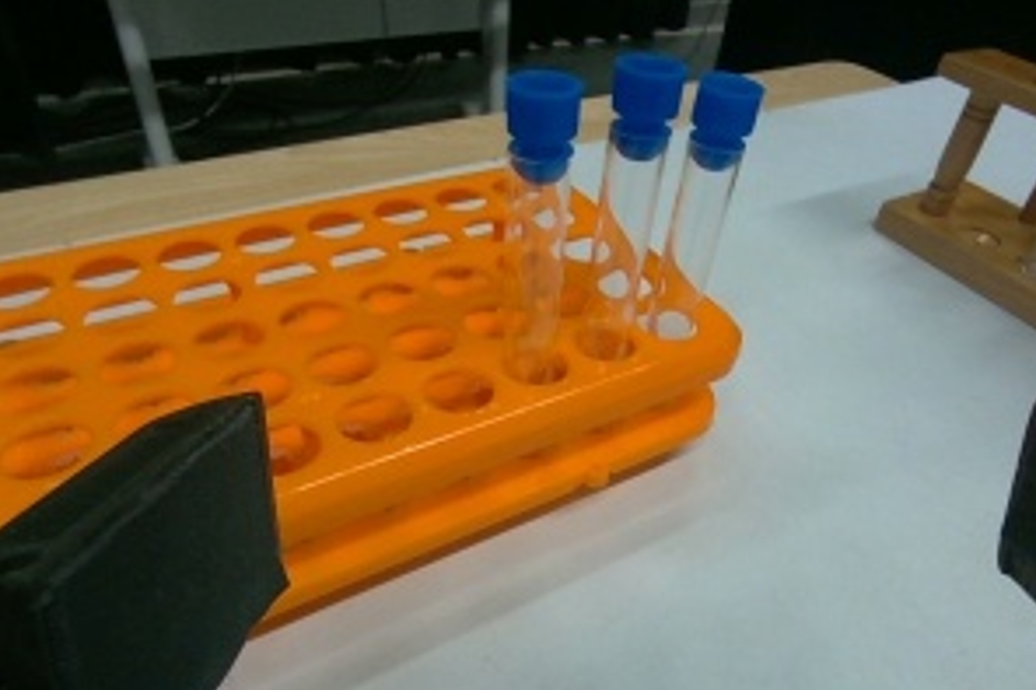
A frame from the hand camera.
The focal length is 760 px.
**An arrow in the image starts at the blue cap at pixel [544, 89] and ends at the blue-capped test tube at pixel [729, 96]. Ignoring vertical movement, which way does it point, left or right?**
right

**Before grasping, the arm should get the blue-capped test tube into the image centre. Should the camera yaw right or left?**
right

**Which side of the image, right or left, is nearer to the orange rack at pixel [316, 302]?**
left

